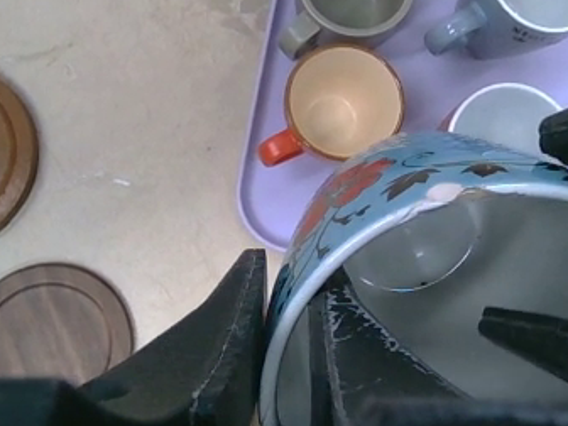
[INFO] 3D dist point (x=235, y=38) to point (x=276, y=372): 323 millimetres
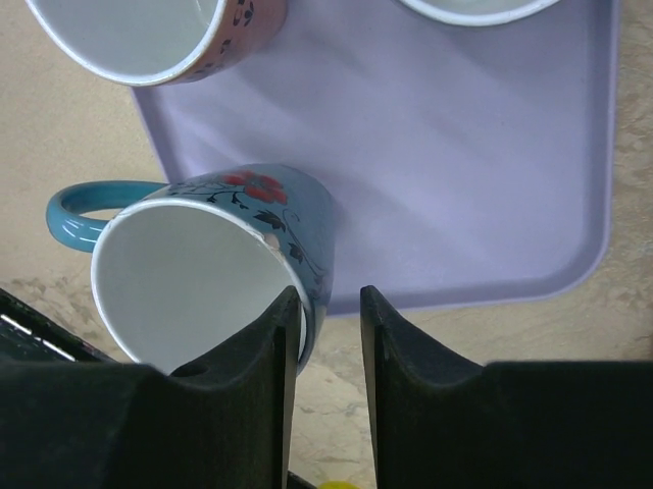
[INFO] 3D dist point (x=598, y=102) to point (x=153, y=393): 208 millimetres
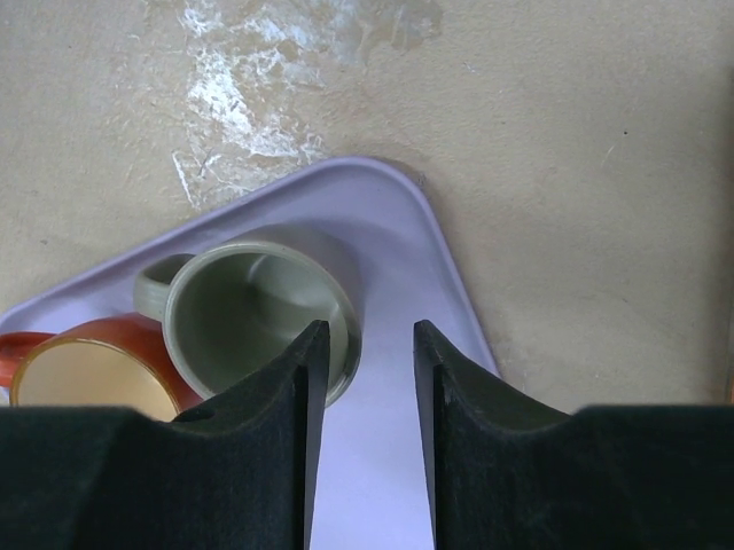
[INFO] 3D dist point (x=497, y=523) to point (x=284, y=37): 174 millimetres
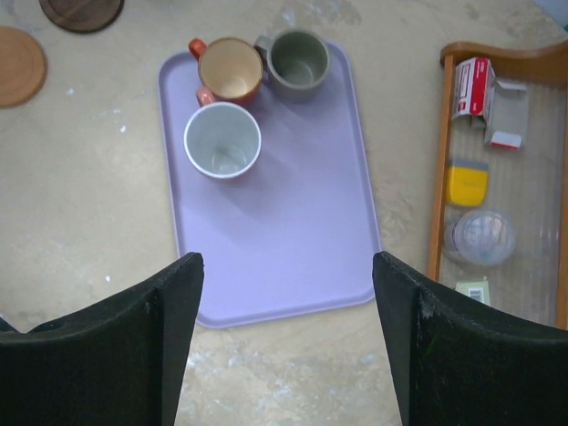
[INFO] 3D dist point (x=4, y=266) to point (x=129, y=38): 284 millimetres
